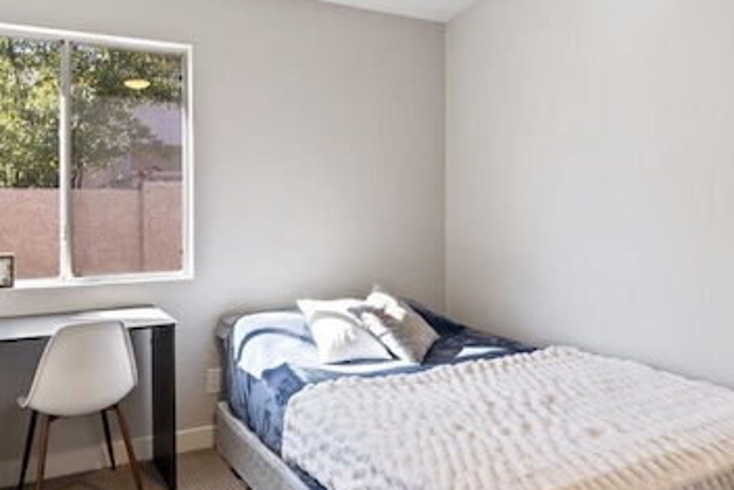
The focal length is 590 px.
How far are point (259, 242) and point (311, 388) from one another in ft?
3.91

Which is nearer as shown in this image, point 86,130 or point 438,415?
point 438,415

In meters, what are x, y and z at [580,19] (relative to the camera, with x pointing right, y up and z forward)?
(1.09, 1.17, 3.14)

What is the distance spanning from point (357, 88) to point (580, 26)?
129cm

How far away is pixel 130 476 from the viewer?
2.86m

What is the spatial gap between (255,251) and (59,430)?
135 centimetres

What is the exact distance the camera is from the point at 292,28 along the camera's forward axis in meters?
3.41

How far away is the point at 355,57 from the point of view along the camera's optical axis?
3659mm

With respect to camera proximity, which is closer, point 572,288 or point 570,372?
point 570,372

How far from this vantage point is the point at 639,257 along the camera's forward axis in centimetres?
298

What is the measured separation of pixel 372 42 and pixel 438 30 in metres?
0.57

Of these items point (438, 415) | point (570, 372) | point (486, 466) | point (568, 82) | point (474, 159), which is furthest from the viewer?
point (474, 159)

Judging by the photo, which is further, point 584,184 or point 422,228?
point 422,228

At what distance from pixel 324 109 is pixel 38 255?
181cm

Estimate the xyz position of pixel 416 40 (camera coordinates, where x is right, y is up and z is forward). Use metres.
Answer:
(0.31, 1.37, 3.92)

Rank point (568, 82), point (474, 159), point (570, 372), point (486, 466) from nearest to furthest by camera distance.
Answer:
point (486, 466), point (570, 372), point (568, 82), point (474, 159)

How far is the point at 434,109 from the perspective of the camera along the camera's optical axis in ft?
13.2

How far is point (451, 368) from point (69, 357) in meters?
1.63

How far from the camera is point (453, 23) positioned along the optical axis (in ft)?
13.0

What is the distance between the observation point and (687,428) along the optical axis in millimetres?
2077

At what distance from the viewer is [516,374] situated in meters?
2.70

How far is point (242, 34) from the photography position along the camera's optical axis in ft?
10.6

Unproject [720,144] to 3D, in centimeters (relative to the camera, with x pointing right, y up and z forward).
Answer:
(146, 43, 264)
